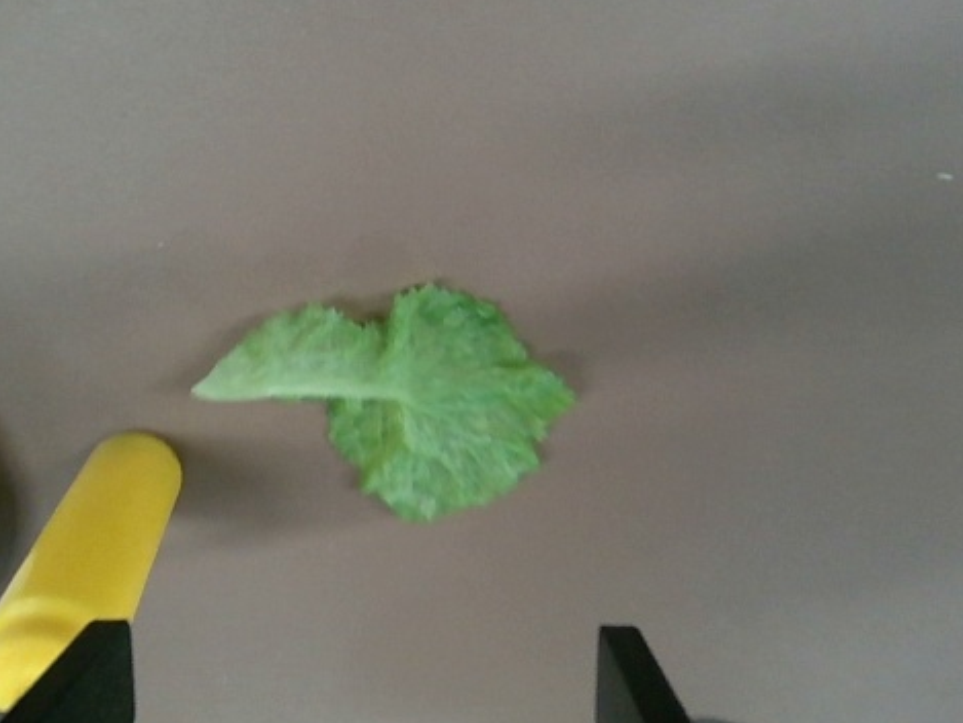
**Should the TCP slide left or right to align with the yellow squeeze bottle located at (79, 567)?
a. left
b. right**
a

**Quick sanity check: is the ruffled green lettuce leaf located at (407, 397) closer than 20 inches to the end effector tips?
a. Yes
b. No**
a

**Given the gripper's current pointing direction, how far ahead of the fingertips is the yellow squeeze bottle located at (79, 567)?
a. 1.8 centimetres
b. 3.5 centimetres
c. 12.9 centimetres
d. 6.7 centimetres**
c

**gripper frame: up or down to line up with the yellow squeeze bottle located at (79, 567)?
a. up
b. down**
b

